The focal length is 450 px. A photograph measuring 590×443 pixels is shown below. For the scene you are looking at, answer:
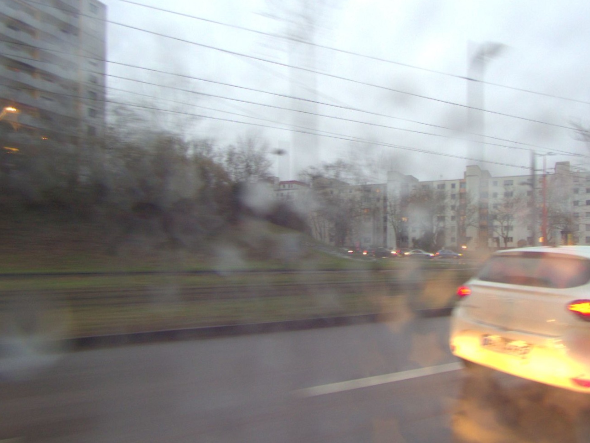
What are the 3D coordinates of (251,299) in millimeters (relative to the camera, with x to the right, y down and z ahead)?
(-980, 1713, 10285)

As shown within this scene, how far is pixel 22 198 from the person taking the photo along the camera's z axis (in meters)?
33.5

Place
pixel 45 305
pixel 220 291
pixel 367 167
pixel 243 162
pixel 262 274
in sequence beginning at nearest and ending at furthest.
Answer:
pixel 45 305
pixel 220 291
pixel 262 274
pixel 367 167
pixel 243 162

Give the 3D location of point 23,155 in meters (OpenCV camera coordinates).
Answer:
(-18.67, -4.33, 32.32)

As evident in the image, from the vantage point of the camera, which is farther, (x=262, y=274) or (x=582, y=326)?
(x=262, y=274)

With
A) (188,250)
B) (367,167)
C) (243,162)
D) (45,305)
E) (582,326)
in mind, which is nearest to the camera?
(582,326)

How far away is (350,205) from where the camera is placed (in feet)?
191

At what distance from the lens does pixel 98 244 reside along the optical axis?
31.1m

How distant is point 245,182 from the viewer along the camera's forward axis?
4535cm

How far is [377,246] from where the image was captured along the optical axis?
2484cm

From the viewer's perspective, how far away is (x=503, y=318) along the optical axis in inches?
138

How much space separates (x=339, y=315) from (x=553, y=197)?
32.9m

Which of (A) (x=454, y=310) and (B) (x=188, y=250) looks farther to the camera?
(B) (x=188, y=250)

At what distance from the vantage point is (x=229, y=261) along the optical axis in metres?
33.3

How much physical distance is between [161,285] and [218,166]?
37994 millimetres

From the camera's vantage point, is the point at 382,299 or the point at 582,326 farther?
the point at 382,299

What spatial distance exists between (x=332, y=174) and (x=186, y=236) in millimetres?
13228

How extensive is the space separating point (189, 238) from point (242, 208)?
1088cm

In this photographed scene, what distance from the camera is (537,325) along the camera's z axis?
3334mm

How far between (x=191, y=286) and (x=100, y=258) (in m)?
18.0

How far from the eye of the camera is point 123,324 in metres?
7.08

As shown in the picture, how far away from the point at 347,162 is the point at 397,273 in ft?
24.7

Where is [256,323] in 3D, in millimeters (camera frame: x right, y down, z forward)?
(-651, 1663, 7570)
